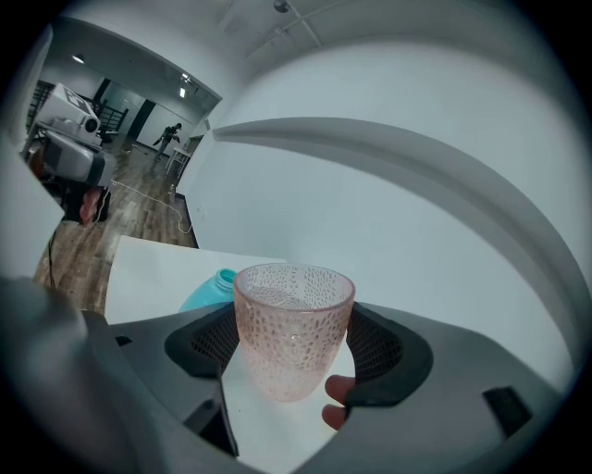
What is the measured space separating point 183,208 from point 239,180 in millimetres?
1758

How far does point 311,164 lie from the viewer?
2.575ft

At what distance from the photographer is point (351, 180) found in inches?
24.62

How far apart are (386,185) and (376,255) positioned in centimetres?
31.0

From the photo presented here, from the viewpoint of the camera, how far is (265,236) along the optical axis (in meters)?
0.864

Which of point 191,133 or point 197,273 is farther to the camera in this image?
point 191,133

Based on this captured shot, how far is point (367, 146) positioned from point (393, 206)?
14.06 inches

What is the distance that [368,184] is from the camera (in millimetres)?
574

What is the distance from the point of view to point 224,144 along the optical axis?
1819 mm

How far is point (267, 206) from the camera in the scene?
2.993ft

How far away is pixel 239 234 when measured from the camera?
40.66 inches

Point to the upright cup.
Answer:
(294, 311)

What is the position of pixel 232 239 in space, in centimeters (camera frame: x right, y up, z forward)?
(-49.0, -4.1, 107.5)

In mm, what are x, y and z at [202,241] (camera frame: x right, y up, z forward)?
(-1047, -80, 1439)

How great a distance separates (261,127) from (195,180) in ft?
6.393

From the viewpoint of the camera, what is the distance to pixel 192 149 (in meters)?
3.549

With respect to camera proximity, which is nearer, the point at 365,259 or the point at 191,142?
the point at 365,259

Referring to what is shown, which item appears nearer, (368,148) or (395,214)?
(395,214)

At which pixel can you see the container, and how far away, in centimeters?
(210, 289), 11.7 centimeters
